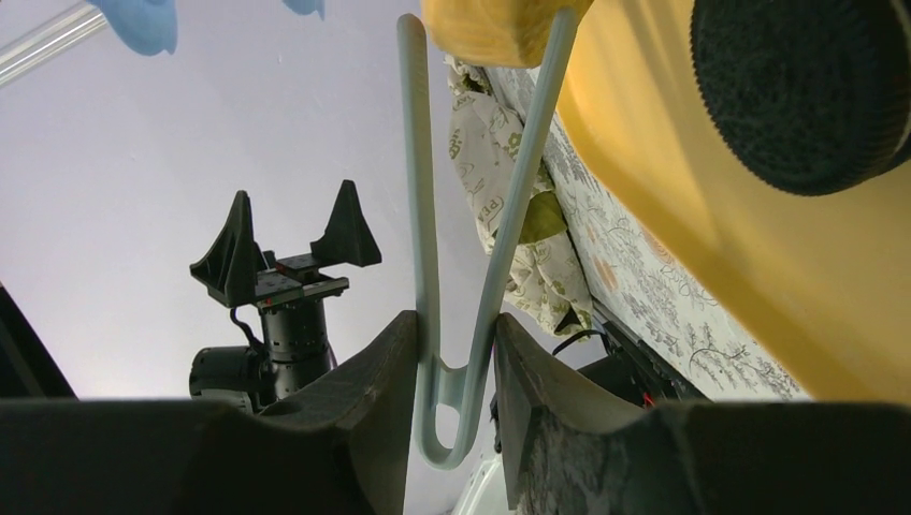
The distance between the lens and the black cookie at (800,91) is 7.4 centimetres.
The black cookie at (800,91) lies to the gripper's right.
